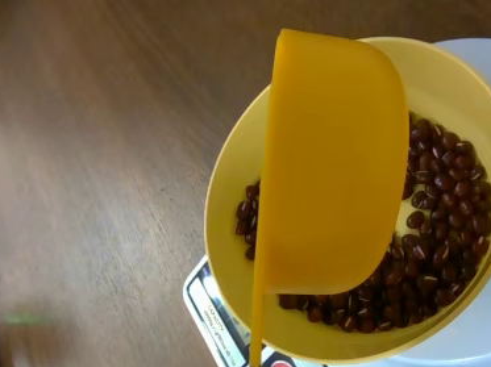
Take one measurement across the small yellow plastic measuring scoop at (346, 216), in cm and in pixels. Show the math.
Physical size ≈ 3.1 cm
Opposite edges: (260, 207), (394, 221)
Apparent size = √((394 - 260)² + (221 - 207)²) = 135 px
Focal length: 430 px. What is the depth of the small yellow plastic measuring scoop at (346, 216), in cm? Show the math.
Distance from the camera = focal length × physical size / apparent size = 430 × 3.1 / 135 = 9.9 cm
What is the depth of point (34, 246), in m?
0.428
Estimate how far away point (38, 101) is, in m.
0.492
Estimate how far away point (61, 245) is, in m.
0.401
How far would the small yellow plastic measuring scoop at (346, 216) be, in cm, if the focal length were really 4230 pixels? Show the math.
Distance from the camera = focal length × physical size / apparent size = 4230 × 3.1 / 135 = 97.1 cm
